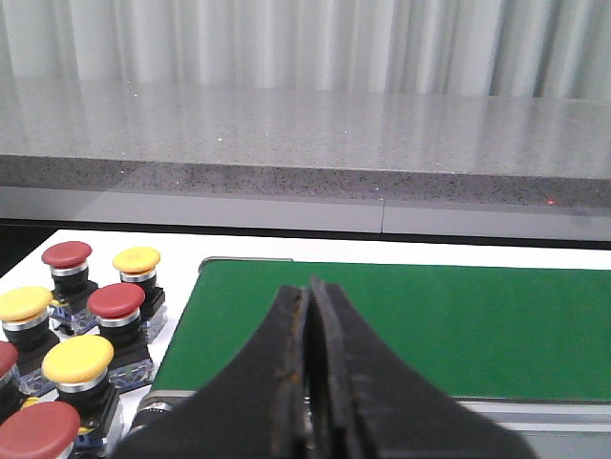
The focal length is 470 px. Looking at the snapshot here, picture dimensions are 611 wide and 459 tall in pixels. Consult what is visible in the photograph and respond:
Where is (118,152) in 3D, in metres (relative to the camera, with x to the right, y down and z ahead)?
(-0.234, -0.070, 0.588)

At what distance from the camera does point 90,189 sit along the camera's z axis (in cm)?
58.7

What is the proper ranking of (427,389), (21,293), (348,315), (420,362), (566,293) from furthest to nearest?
(566,293)
(21,293)
(420,362)
(348,315)
(427,389)

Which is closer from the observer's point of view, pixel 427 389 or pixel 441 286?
pixel 427 389

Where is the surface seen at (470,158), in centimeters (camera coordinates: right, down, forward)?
(21.2, -6.5, 60.8)

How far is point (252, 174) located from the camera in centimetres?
56.4

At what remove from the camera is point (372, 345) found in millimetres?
86

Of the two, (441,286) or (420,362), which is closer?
(420,362)

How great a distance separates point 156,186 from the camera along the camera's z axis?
580mm

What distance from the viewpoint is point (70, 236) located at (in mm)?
585

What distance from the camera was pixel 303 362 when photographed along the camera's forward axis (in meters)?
0.09

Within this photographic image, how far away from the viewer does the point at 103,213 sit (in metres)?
0.60

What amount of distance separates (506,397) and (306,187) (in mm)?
349

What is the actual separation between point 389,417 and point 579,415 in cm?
26.4

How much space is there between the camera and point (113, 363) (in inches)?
13.43

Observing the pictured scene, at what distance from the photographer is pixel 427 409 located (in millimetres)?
65

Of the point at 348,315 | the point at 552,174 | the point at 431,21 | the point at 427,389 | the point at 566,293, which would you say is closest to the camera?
the point at 427,389

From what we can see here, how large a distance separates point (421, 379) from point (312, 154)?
1.759 feet

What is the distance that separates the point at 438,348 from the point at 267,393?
261 mm

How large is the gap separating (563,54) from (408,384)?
3.646 ft

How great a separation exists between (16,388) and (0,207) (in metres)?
0.39

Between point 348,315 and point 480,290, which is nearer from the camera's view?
point 348,315

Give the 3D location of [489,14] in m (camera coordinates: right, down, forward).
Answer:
(0.373, -0.394, 0.963)
